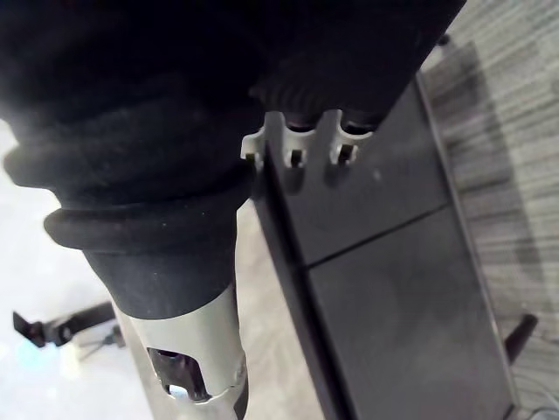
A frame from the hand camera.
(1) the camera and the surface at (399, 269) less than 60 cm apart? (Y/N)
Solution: Y
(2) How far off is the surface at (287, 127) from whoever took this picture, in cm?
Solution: 13.4 cm
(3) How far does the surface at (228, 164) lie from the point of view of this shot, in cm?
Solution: 6.3 cm
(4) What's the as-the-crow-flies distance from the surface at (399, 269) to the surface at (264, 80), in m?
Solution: 0.400 m
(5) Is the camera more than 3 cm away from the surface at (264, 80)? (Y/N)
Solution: Y
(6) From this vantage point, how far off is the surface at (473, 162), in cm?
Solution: 62.4 cm
